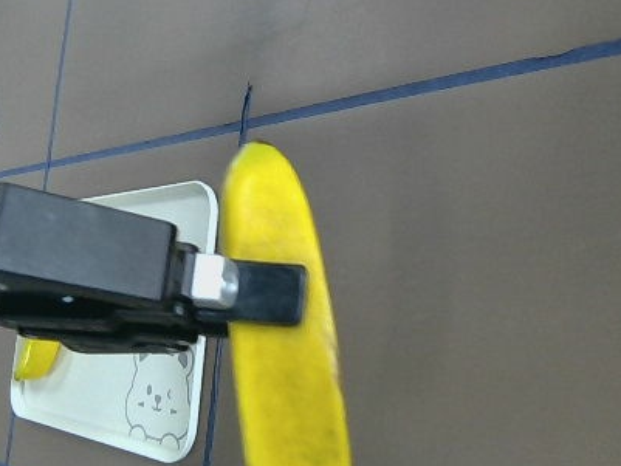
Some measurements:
1. Which object lies further away from the lens, the spot at pixel (525,434) or the spot at pixel (206,442)? Answer in a sentence.
As for the spot at pixel (525,434) and the spot at pixel (206,442), the farther away is the spot at pixel (206,442).
2. Could you check if the spot at pixel (319,154) is closer to the camera than 360 millimetres?
No.
3. Report the depth value at the spot at pixel (228,319). Answer in a sentence.
The depth of the spot at pixel (228,319) is 253 millimetres.
4. is the camera less than 650 millimetres away from the spot at pixel (589,256)
Yes.
5. Estimate the real-world distance between the spot at pixel (404,358) and the spot at pixel (589,256). Answer in a sentence.
Measured point to point, the spot at pixel (404,358) and the spot at pixel (589,256) are 146 millimetres apart.
6. Work out how far the spot at pixel (404,358) is from the camera's viewpoint. Answer in a sentence.
From where the picture was taken, the spot at pixel (404,358) is about 506 millimetres away.
7. what is distance of the spot at pixel (490,424) to the camera
Answer in a sentence.
The z-distance from the camera to the spot at pixel (490,424) is 452 millimetres.
8. How distant is the spot at pixel (206,442) from the spot at pixel (228,319)? Answer in a sentence.
In the real scene, the spot at pixel (228,319) and the spot at pixel (206,442) are separated by 418 millimetres, point to point.
